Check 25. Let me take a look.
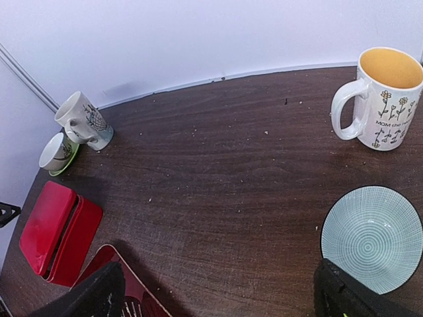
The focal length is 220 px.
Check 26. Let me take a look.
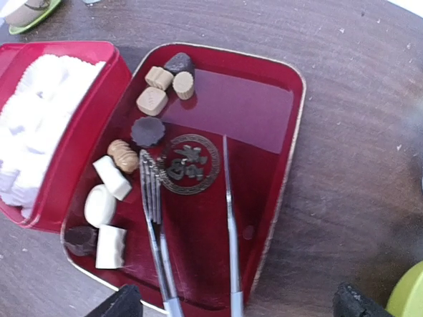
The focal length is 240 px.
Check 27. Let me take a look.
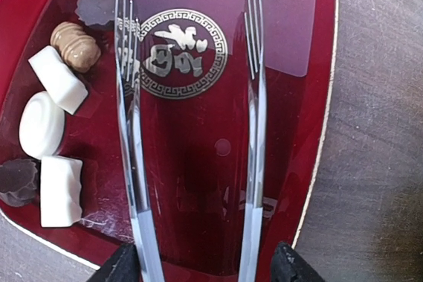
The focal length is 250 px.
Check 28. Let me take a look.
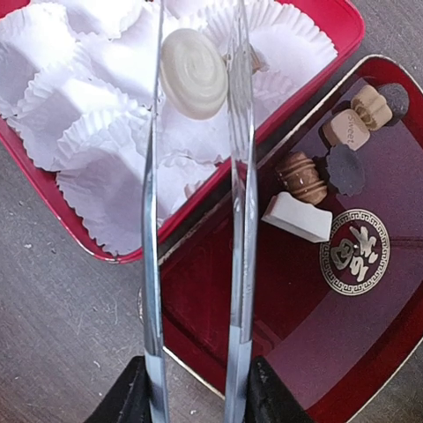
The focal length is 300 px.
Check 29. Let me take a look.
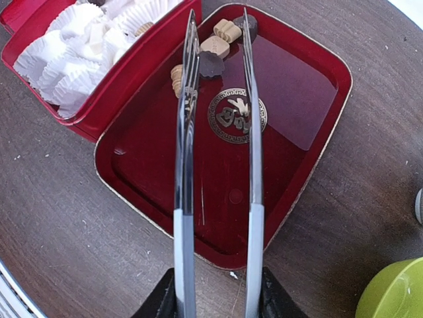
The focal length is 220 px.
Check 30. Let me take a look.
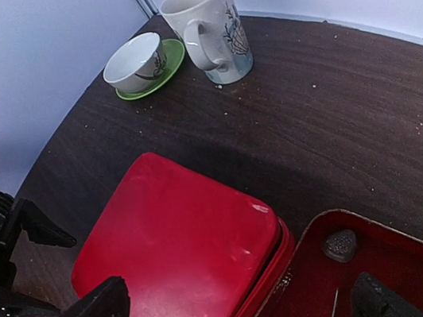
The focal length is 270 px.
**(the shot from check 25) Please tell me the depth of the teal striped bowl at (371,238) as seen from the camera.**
Approx. 19.6 centimeters.

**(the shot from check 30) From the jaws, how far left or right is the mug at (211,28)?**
3.1 centimeters to the left.

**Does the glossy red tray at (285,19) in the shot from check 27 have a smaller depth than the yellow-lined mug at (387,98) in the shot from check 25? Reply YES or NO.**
YES.

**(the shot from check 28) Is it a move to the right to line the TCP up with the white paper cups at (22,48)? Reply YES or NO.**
NO.

